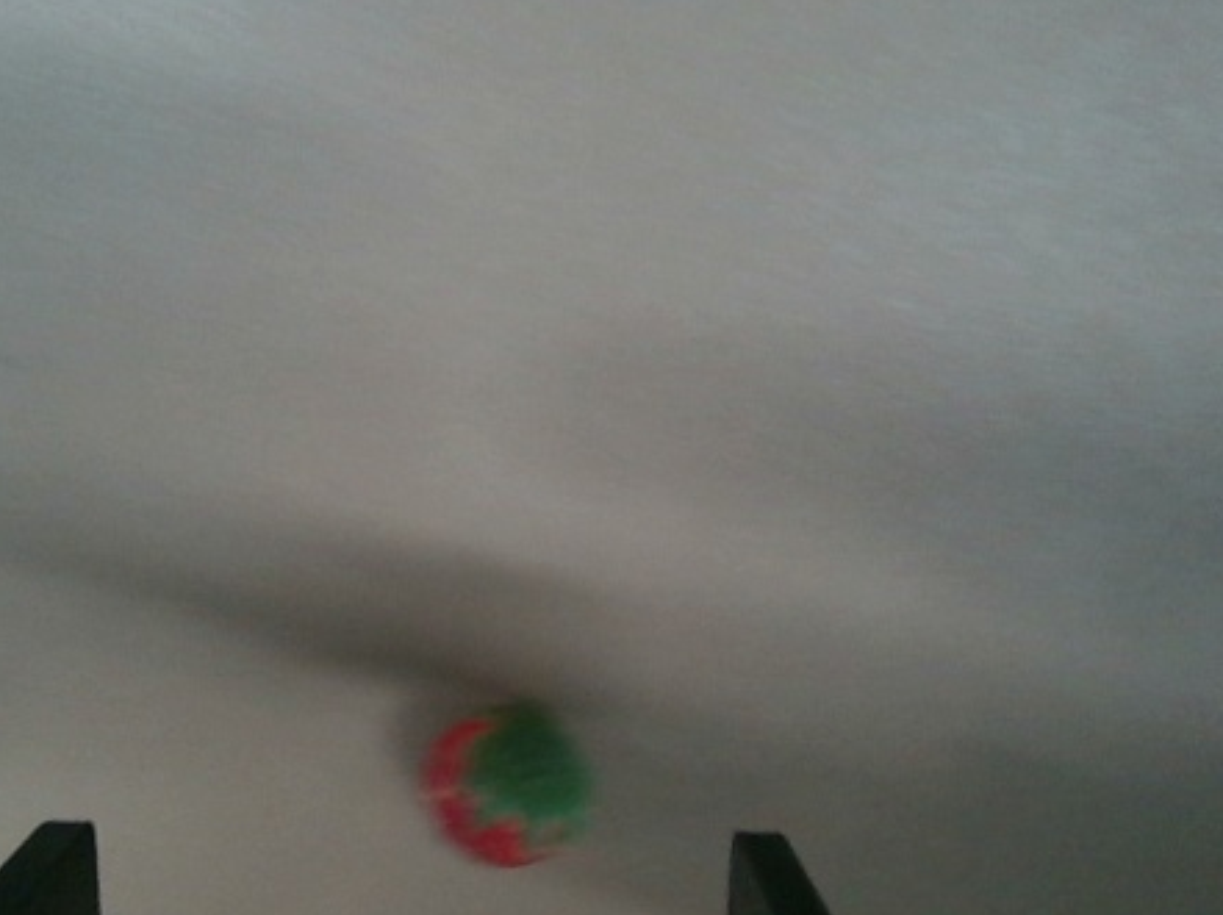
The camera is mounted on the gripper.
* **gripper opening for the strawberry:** 1.3 in
